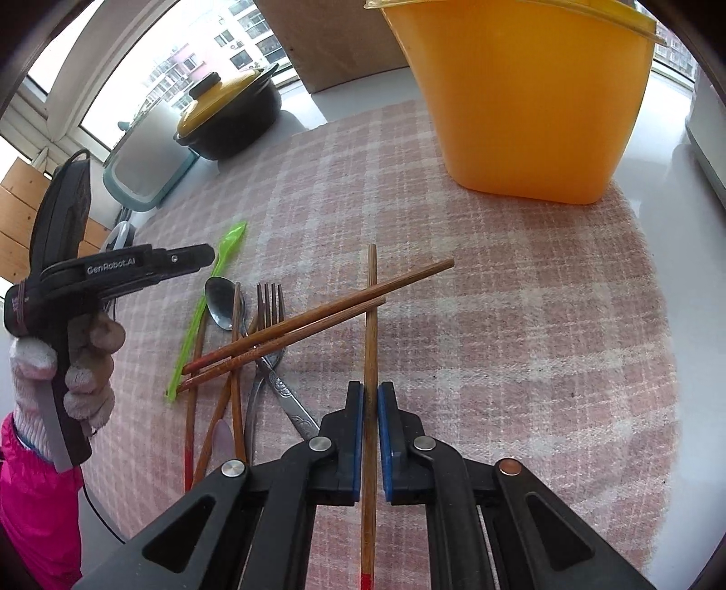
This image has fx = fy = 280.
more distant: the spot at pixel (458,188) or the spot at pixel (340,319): spot at pixel (458,188)
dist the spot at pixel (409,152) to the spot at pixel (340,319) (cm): 15.5
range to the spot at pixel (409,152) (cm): 19.8
